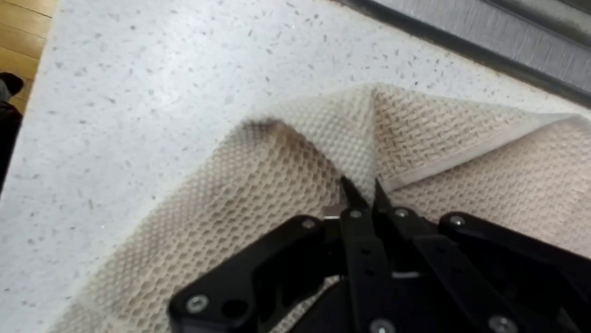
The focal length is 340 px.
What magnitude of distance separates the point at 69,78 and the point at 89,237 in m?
0.074

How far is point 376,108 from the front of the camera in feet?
0.527

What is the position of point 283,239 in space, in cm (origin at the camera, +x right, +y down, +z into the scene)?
(-0.5, 2.5, 11.0)

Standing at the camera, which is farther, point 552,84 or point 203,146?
point 552,84

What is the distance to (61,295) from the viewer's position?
6.31 inches

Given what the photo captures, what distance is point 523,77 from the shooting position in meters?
0.185

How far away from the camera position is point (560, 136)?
0.178 m

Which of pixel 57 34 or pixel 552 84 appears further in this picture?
pixel 552 84

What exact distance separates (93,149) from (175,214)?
0.048 m

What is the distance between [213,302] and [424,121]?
126 millimetres

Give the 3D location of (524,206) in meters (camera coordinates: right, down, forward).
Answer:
(0.119, 0.023, 0.178)

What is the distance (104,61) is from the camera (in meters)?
0.153

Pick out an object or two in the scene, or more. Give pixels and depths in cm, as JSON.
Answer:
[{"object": "towel", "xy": [353, 152], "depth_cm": 14.8}]

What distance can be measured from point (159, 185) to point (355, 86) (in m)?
0.108

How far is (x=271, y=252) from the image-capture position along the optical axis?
0.102m

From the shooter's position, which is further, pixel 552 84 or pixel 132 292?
pixel 552 84

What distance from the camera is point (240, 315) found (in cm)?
8.1

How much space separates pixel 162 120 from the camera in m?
0.159
